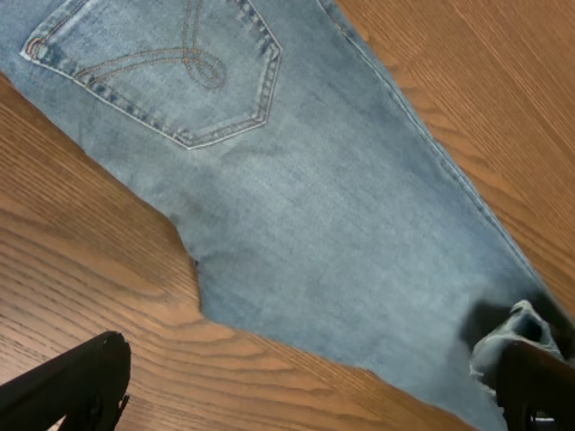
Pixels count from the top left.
1. So how far is the spot at pixel column 539, row 120 from the spot at pixel column 492, row 246 in centimetres? Number only.
15.6
2. So how far is the spot at pixel column 303, row 305 from the spot at pixel column 512, row 274 in centimetres? Number only.
24.4
3. So how far is the spot at pixel column 496, row 293 from the spot at pixel column 229, row 174 in centimetres? Number only.
31.4
4. How far off is the spot at pixel column 303, row 305 from whoever took this picture in centimetres? Number only.
34.8
